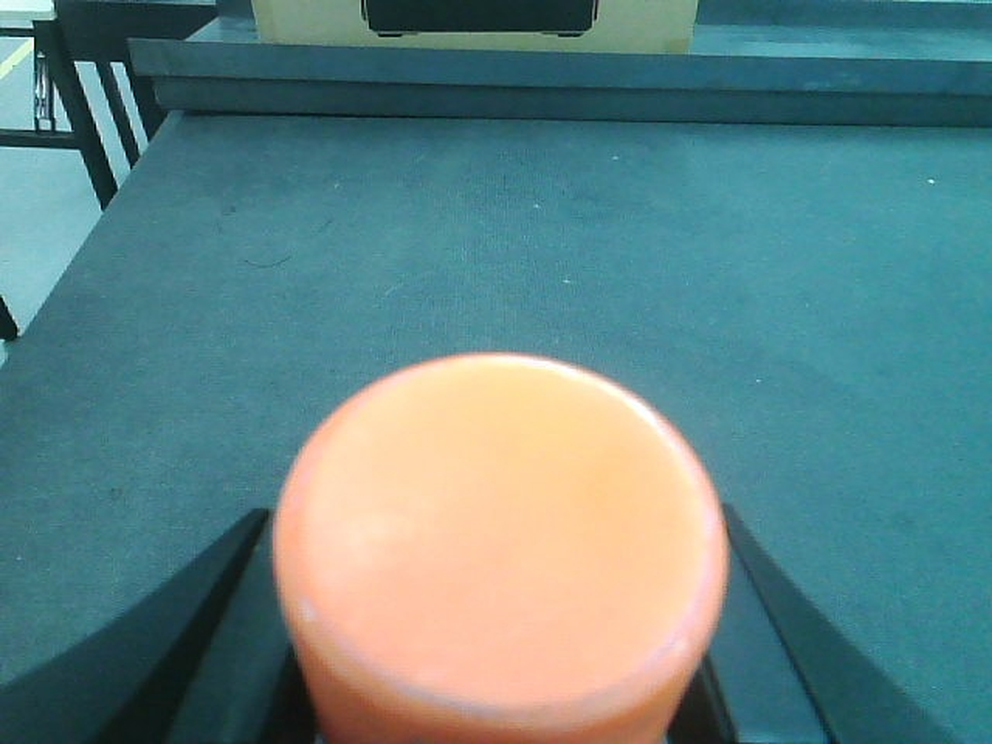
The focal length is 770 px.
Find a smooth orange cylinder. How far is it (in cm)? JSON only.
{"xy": [501, 538], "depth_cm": 7.8}
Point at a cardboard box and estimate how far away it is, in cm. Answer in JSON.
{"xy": [625, 27], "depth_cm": 79.8}
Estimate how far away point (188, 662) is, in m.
0.079
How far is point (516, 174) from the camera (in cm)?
77.0
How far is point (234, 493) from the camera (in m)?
0.476
